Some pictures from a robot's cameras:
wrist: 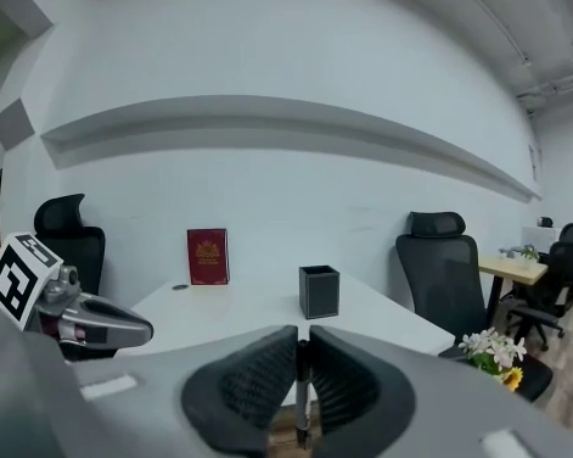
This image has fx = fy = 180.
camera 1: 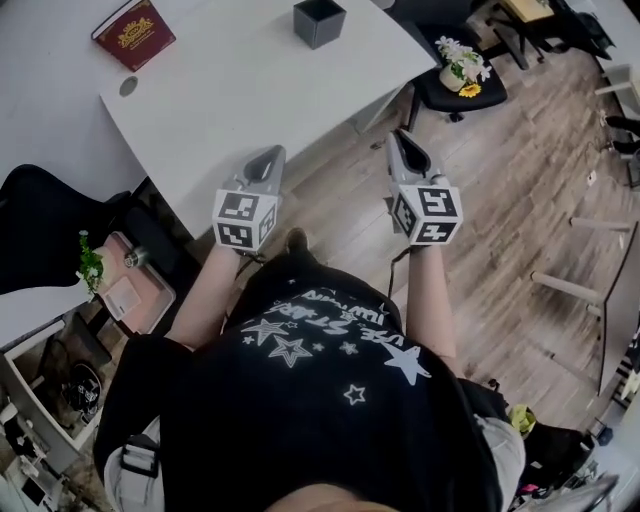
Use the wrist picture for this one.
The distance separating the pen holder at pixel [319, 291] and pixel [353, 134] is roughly 81 centimetres.
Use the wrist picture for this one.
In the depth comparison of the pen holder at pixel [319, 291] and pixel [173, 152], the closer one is the pen holder at pixel [319, 291].
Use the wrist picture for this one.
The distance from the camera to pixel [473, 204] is 105 centimetres.
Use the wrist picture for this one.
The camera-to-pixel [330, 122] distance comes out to 79 centimetres.
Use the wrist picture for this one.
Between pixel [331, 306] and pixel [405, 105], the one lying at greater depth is pixel [405, 105].
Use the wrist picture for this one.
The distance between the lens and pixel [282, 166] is 80 centimetres.
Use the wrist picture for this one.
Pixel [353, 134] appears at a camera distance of 85 centimetres.
